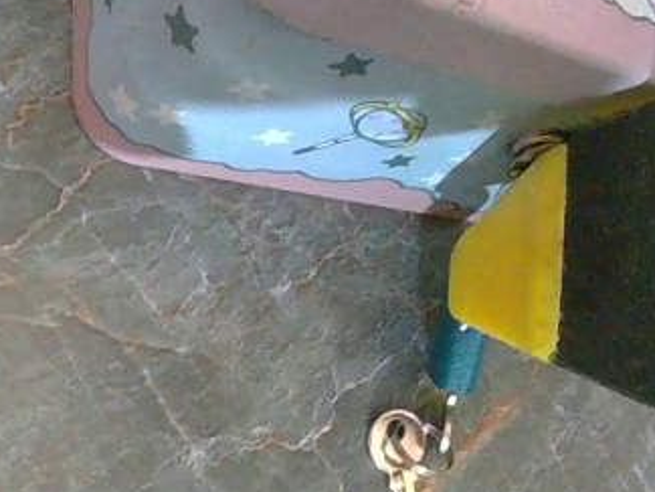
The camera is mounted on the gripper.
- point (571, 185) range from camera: 13.0 centimetres.
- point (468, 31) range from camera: 10.9 centimetres.
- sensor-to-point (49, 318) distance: 13.6 centimetres.
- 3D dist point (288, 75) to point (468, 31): 2.7 centimetres.
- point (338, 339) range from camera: 17.3 centimetres.
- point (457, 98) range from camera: 12.9 centimetres.
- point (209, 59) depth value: 12.0 centimetres.
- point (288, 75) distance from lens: 12.1 centimetres.
